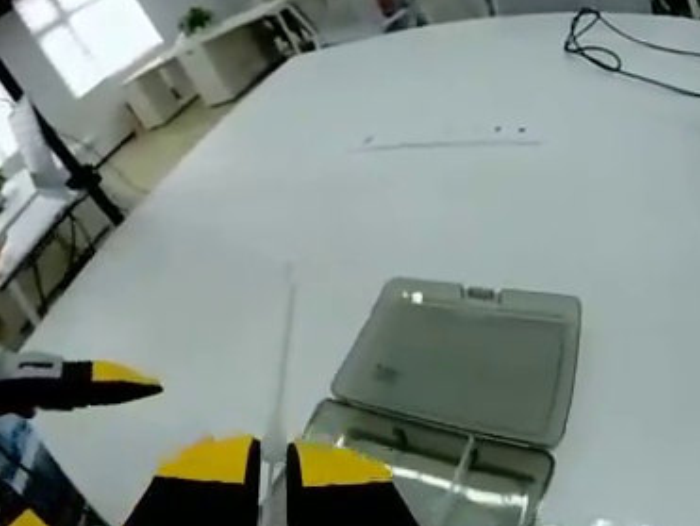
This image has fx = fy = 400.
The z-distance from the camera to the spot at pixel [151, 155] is 3.52 meters.
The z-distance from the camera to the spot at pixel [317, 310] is 0.38 meters.
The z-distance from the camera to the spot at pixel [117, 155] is 4.16 meters.
